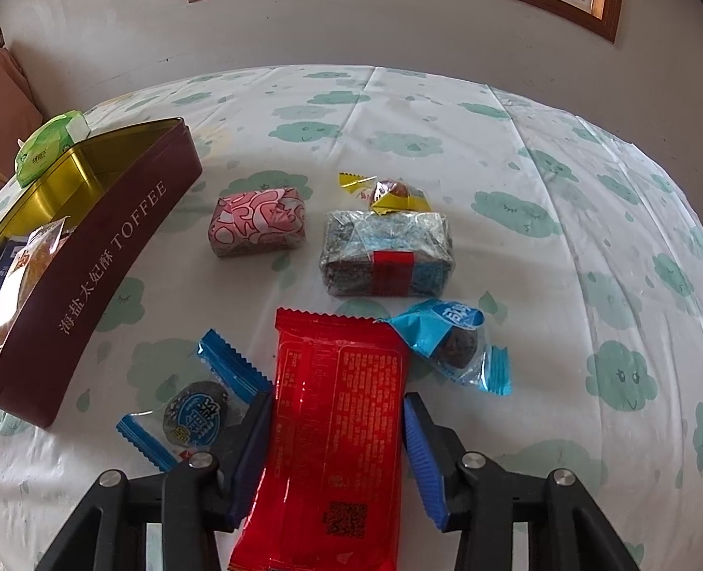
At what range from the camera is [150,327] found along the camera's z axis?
5.71 inches

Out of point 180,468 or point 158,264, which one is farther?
point 158,264

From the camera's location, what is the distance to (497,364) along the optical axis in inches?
4.30

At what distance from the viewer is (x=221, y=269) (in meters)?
0.168

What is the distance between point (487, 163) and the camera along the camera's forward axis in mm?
242

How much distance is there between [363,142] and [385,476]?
24.5cm

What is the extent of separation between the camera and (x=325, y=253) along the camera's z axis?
0.459 ft

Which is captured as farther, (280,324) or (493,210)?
(493,210)

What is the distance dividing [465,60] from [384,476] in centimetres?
118.4

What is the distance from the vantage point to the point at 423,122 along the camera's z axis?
28.4 centimetres

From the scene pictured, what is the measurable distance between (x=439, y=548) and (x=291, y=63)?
1304mm

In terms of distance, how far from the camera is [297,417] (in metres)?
0.104

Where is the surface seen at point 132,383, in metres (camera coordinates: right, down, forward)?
(-0.109, 0.047, 0.126)

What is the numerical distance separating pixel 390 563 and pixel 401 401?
60 mm

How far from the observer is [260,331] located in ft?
0.476

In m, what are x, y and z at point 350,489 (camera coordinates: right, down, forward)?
(0.001, 0.067, 0.089)

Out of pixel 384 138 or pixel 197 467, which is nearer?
pixel 197 467
